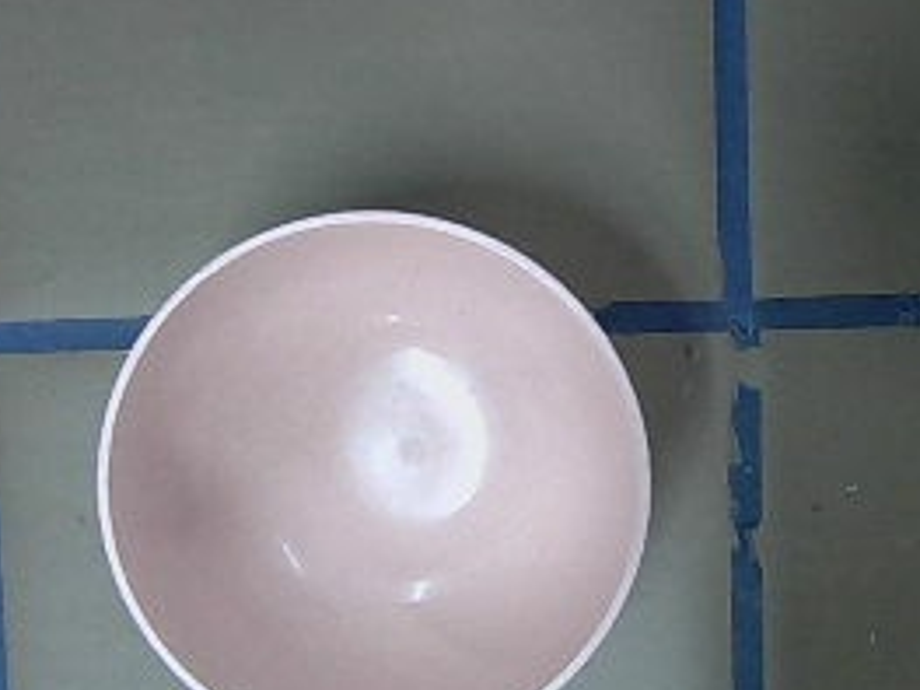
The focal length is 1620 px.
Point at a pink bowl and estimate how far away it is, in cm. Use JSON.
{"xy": [372, 474], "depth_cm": 49.9}
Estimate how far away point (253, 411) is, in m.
0.487
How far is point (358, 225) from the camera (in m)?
0.436
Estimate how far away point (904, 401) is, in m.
0.502
